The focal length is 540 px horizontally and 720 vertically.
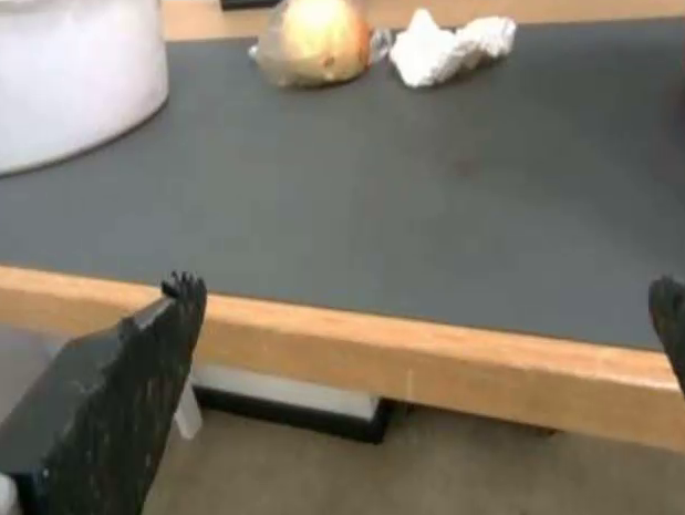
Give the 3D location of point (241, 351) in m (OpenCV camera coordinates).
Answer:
(-0.047, 0.033, 0.256)

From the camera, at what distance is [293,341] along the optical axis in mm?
241

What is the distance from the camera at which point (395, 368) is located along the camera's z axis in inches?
8.87

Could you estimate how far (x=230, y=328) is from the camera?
0.253m

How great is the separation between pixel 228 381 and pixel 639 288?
4.066 ft

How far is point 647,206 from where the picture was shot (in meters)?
0.261

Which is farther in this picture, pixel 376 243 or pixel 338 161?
pixel 338 161

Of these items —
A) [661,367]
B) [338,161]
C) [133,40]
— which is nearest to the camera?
[661,367]

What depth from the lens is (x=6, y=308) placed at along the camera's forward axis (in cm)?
31.3

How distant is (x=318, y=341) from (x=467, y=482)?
952mm

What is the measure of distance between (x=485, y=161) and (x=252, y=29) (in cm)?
47.2

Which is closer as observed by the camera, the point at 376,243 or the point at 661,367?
the point at 661,367

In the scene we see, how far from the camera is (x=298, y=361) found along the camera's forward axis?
0.245 m

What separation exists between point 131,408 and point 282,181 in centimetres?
25.2

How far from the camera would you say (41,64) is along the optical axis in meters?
0.384

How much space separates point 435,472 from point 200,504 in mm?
519

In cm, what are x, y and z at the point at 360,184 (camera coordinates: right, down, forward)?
(1.1, -3.2, 32.3)

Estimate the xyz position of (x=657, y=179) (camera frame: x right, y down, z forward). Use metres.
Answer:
(0.169, -0.031, 0.278)

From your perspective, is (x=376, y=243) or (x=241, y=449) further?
(x=241, y=449)

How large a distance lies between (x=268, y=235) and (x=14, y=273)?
0.141m

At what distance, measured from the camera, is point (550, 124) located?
1.130ft

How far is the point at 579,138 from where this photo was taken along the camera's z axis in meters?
0.323

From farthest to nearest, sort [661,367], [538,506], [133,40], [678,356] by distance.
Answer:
[538,506] → [133,40] → [661,367] → [678,356]
